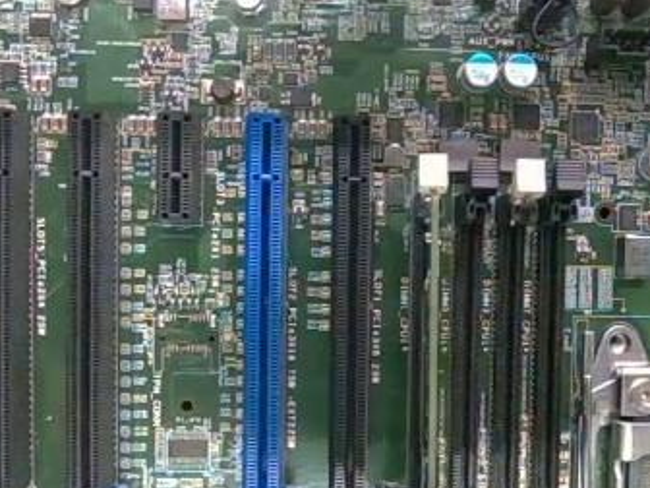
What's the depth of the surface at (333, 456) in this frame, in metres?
0.185 metres
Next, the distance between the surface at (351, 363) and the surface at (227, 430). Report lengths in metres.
0.035 metres
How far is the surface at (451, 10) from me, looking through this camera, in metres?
0.188 metres
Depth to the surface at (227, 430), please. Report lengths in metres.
0.188 metres
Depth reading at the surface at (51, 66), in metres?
0.191 metres
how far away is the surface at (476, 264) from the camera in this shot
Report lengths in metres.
0.185 metres
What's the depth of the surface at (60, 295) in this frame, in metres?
0.190 metres
